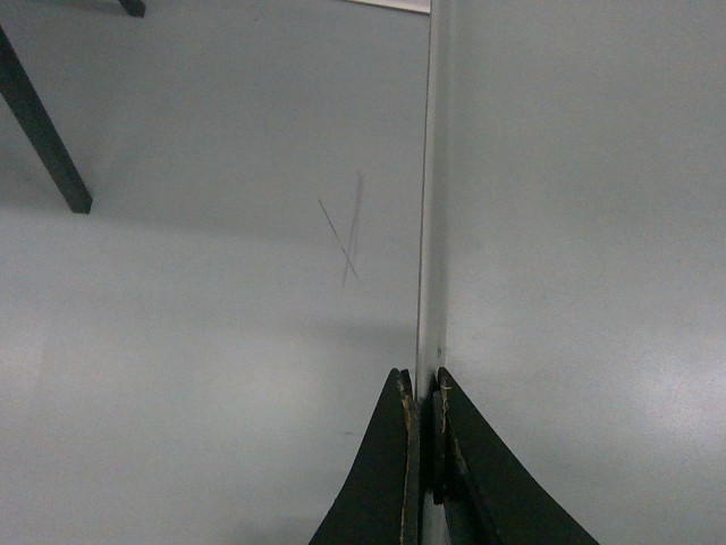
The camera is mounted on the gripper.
What's the distance to the spot at x=537, y=34 from the camera position in mm? No need to be exact. Write numbers in words. One hundred thirty-five millimetres
How far apart, point to point, are the spot at x=689, y=350 and the spot at x=423, y=485 in mm? No need to be exact. Write numbers in words. Eighty-two millimetres
So how much further back is the spot at x=462, y=207 than the spot at x=450, y=462, then in mm? No need to be exact. Write numbers in words. Forty-two millimetres
Answer this for the image: the spot at x=689, y=350 closer to the camera than the spot at x=535, y=458? Reply YES or NO. NO
Tell me the distance from the viewpoint to the spot at x=423, y=485. In mm, please. No need to be exact. Write numbers in words. Eighty-one millimetres
